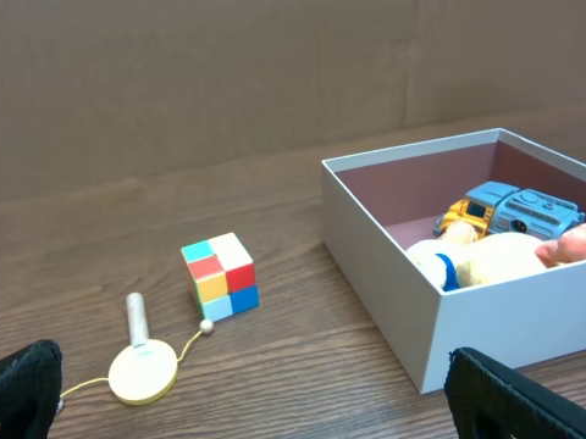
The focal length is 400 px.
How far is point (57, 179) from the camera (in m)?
0.578
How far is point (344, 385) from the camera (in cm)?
27.5
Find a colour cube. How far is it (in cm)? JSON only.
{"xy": [219, 261], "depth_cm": 32.4}
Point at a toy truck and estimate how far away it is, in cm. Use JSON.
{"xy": [501, 207], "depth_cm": 32.2}
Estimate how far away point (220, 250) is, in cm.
33.8
